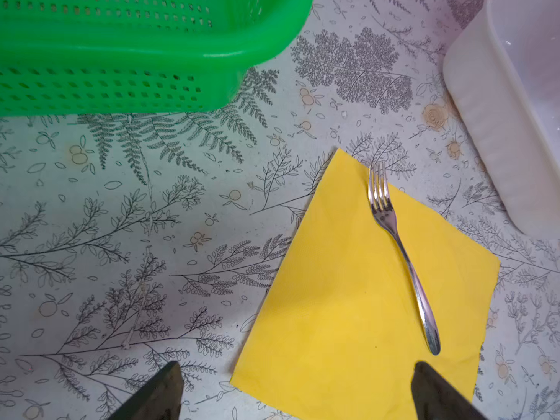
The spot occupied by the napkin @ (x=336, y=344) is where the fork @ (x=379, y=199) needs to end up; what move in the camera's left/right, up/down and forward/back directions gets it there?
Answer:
left 4.4 centimetres, then down 11.1 centimetres, then back 3.2 centimetres
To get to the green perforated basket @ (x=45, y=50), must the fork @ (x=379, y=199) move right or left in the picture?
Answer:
left
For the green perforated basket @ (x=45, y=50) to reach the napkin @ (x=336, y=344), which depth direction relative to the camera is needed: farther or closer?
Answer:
farther
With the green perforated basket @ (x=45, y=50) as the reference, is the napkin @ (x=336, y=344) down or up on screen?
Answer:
down
